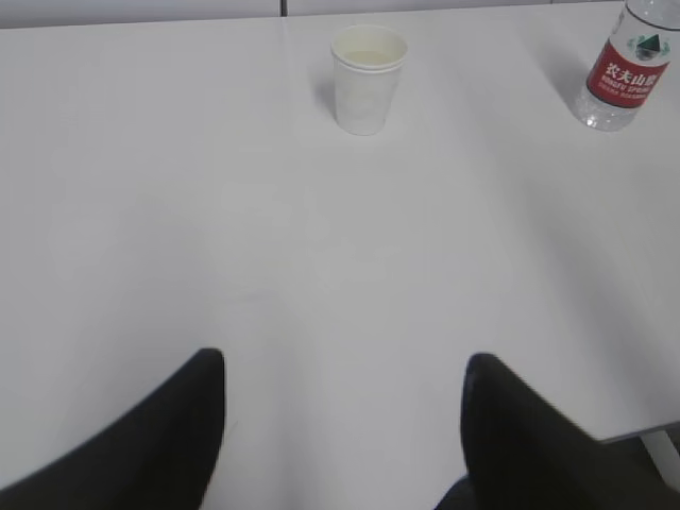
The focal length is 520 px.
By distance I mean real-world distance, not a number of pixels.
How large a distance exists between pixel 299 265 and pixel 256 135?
0.554 ft

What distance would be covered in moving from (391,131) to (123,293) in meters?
0.302

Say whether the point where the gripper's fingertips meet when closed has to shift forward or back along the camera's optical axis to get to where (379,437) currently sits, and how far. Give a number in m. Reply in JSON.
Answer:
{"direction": "forward", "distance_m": 0.219}

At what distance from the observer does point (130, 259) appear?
0.418m

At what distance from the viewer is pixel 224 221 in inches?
17.72

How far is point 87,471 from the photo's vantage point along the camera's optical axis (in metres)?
0.072

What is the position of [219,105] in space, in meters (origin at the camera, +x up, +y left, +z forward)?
(0.139, 0.127, 0.553)

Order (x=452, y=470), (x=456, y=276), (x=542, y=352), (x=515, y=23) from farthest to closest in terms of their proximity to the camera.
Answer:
1. (x=515, y=23)
2. (x=456, y=276)
3. (x=542, y=352)
4. (x=452, y=470)

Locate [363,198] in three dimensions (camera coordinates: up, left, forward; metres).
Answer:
(0.036, -0.022, 0.479)

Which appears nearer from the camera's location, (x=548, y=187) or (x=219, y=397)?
(x=219, y=397)

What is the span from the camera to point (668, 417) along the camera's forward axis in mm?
359

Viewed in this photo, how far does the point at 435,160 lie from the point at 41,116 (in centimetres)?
39.2

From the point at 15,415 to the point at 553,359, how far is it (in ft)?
1.199

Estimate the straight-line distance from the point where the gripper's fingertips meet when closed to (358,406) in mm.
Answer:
246

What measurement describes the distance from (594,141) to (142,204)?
17.84 inches

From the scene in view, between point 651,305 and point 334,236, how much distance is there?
0.260m

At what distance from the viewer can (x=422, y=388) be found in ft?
1.190

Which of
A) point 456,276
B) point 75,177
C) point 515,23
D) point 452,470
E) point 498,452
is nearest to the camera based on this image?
point 498,452

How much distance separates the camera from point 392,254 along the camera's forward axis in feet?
1.437

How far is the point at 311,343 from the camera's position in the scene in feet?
1.247

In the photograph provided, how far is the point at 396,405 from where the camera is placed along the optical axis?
35.4cm

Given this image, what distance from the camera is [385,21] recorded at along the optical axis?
686mm

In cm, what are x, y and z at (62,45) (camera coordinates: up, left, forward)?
(22.1, 31.9, 60.6)

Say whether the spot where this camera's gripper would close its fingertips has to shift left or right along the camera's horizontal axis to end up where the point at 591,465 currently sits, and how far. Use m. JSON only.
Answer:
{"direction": "right", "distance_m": 0.034}

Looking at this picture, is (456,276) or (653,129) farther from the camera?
(653,129)

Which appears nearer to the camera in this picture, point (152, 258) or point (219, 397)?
point (219, 397)

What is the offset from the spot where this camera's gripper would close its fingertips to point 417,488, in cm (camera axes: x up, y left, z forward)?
(-12.1, -4.5, 20.1)
